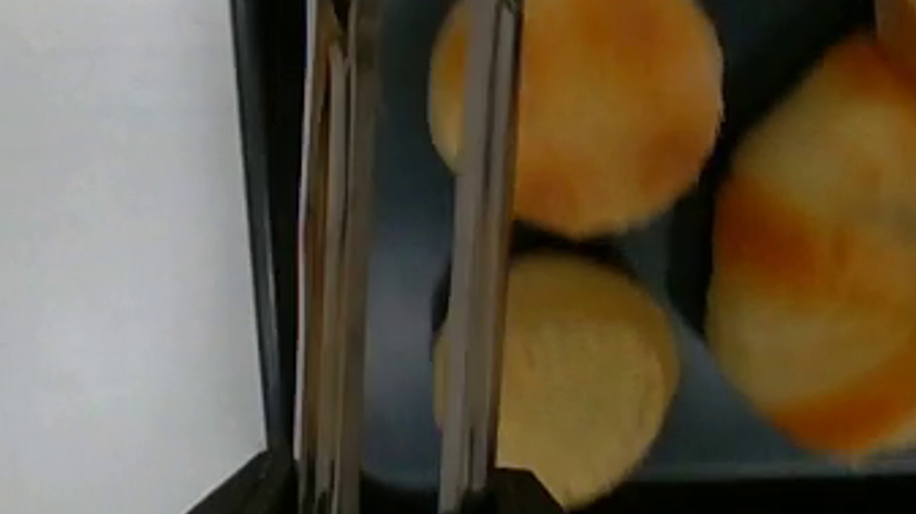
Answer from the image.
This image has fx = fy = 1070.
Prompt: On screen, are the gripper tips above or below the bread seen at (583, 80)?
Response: below

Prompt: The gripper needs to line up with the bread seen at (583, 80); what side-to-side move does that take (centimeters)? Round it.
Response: right: 4 centimeters

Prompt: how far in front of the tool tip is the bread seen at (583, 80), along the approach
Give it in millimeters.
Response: 112 millimeters

